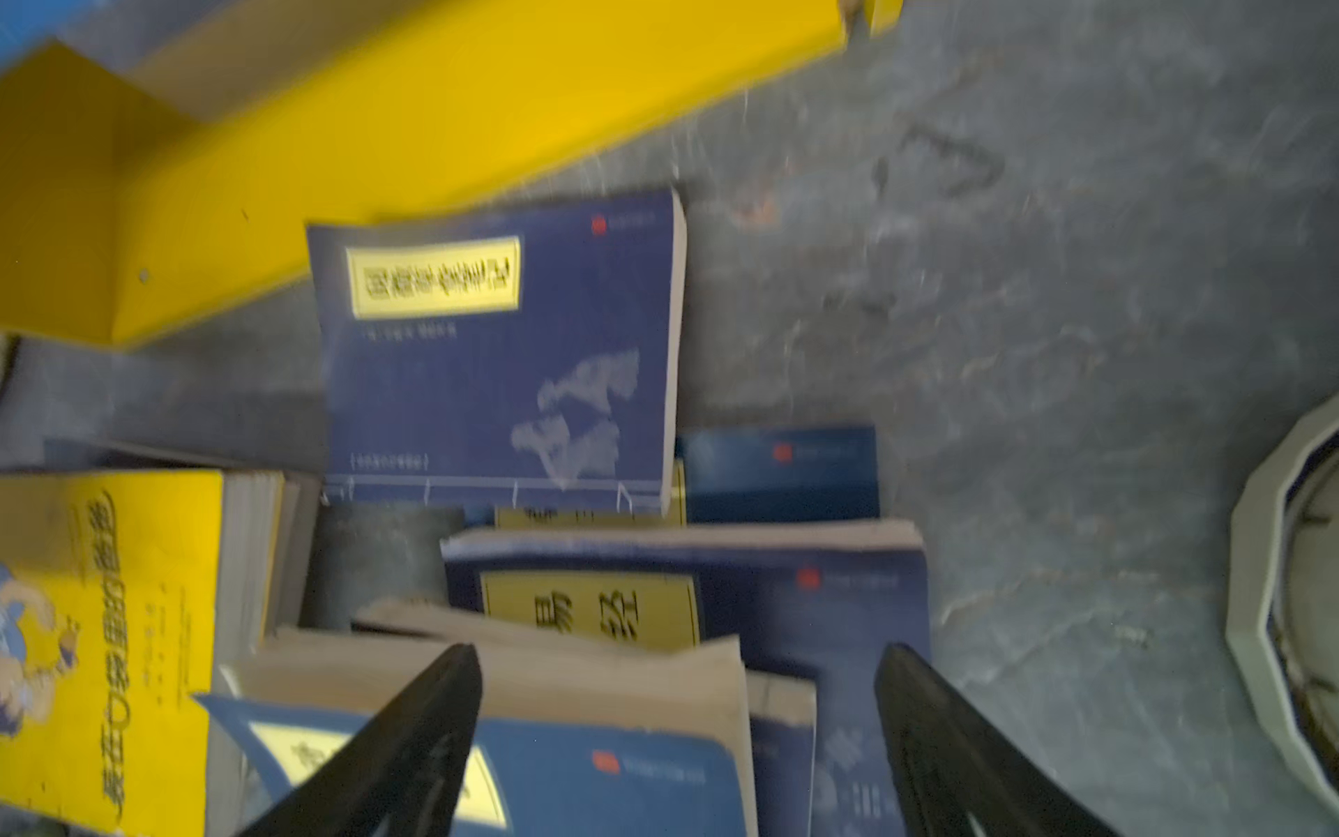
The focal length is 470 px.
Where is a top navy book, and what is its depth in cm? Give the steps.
Position in the image: (499, 323)
Endpoints: (495, 210), (516, 505)
Size in pixels = sqrt((516 - 495)^2 + (505 - 210)^2) = 296 px
True size ≈ 13.3 cm
Depth = focal length * true size / size in pixels = 470 * 13.3 / 296 = 21.1 cm
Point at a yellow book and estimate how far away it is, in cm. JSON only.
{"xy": [123, 612], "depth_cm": 20.5}
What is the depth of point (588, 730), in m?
0.12
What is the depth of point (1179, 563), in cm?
16.1
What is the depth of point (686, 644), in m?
0.17
